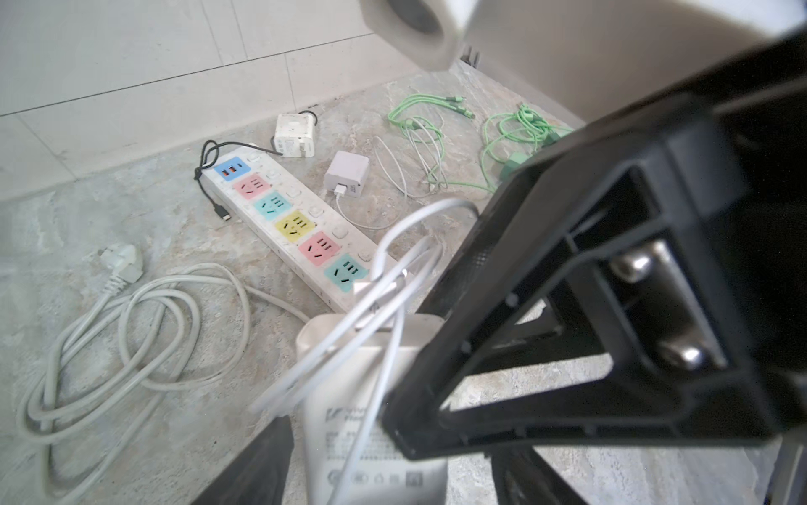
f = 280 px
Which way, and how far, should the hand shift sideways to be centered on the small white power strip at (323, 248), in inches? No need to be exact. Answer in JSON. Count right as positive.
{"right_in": -3}
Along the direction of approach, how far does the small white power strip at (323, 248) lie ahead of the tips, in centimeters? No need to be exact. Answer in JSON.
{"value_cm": 23}
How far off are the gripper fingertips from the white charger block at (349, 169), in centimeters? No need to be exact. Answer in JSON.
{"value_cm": 34}
